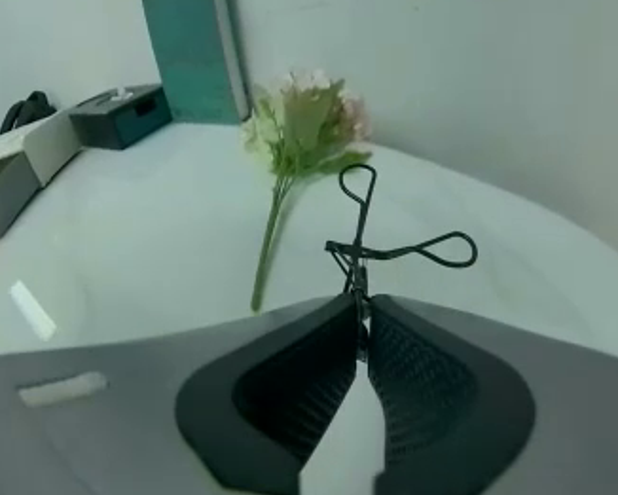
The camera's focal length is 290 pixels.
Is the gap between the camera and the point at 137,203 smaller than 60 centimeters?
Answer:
yes
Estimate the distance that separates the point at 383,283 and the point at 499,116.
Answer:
27.7 centimeters
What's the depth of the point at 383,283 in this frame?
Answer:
19.9 centimeters
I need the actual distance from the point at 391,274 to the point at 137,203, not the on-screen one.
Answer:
28.7 centimeters
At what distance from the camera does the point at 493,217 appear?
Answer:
21.1 centimeters
